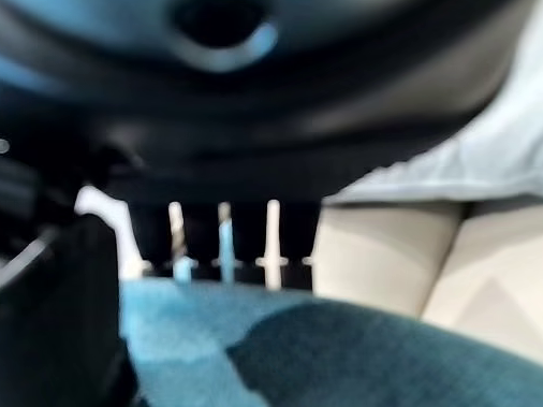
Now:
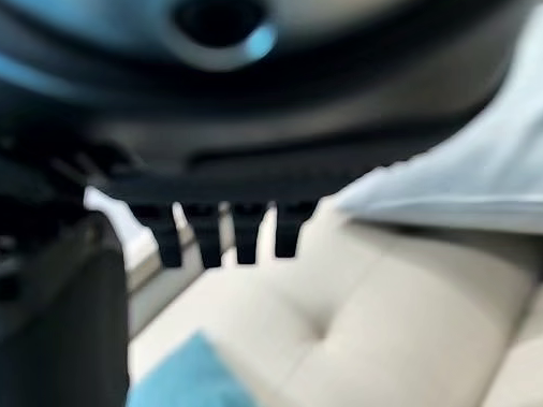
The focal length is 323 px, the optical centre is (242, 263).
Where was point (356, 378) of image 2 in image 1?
hidden
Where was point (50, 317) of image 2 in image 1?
on the gripper
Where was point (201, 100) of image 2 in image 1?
on the gripper
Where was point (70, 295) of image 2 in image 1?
on the gripper
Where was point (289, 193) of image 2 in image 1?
on the gripper
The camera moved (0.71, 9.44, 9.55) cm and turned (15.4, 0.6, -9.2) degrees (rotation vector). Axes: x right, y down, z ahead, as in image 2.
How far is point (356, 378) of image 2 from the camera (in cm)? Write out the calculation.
Match in image 1: hidden, so can't triangulate
Depth ≈ 32.0 cm
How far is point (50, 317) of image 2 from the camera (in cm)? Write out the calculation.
Match in image 1: it moves with the camera, so can't triangulate
Depth ≈ 6.0 cm
